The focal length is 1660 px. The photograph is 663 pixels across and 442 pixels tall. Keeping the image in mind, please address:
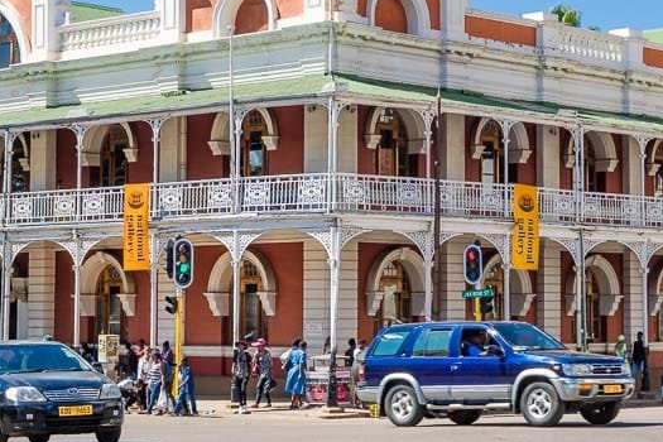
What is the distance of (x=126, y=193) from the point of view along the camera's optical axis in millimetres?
37638

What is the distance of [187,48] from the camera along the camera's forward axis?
39.6 m

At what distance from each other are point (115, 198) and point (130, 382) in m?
5.92

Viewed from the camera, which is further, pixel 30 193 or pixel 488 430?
pixel 30 193

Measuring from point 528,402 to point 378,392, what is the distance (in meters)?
2.94

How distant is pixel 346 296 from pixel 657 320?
11335 mm

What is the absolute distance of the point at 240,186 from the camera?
119 ft

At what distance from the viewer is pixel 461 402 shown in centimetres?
2585

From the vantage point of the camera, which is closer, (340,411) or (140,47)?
(340,411)

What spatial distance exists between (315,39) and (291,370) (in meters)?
7.79

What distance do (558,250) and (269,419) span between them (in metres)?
12.5

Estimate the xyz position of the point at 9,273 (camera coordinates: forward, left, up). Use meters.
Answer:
(40.52, 7.76, -1.26)

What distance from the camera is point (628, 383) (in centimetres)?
2512

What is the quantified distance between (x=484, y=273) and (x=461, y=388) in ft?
47.0

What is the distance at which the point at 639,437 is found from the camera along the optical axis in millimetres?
22196

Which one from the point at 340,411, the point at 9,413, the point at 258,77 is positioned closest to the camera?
the point at 9,413

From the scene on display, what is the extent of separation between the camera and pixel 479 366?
83.9ft

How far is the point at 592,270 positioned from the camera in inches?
1693

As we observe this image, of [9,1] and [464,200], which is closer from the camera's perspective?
[464,200]

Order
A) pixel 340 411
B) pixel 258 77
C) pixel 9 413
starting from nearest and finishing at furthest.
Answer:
pixel 9 413, pixel 340 411, pixel 258 77

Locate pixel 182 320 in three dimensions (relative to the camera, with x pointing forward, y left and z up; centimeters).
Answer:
(3553, 316, -210)

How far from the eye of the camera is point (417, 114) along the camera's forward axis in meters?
38.4

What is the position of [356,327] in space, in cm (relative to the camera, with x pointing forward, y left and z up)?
(3751, -57, -240)
